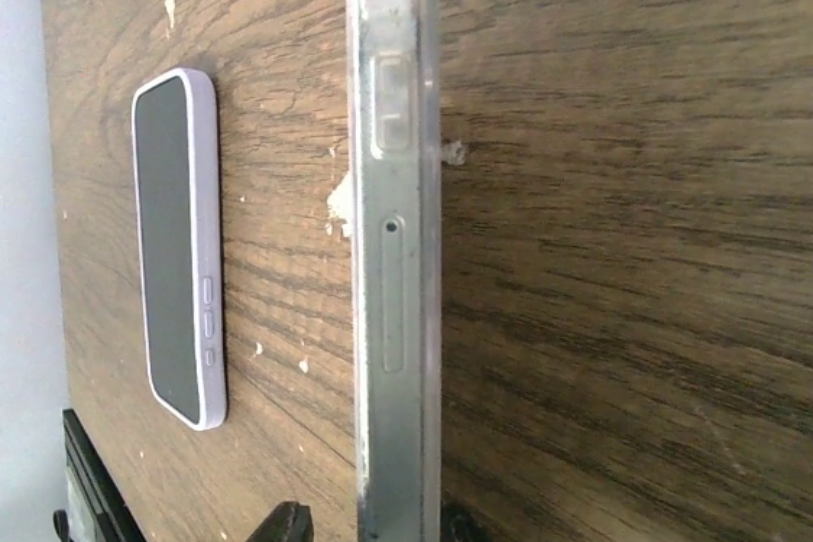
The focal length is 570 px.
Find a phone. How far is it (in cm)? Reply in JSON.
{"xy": [175, 116], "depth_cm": 22.6}
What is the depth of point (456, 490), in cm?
13.7
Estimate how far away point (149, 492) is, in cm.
37.4
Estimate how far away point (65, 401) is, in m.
0.672
